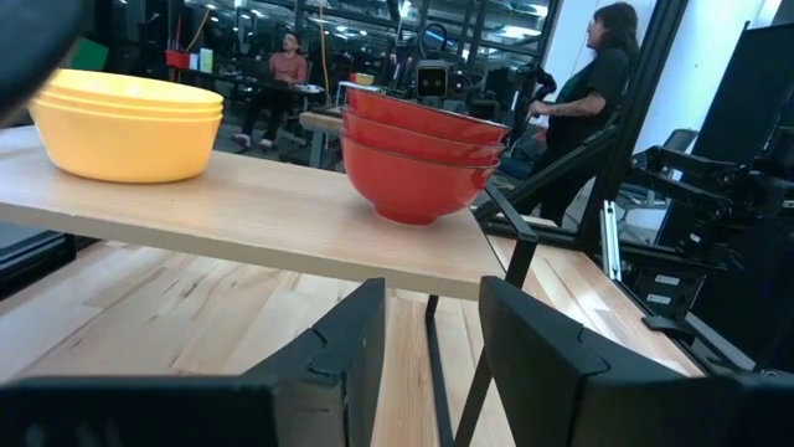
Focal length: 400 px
**Question:** From the wrist camera view, how far is the yellow bowl located at <114, 148> from the fingertips? Give it in cm. Digits only.
**Answer:** 24.3

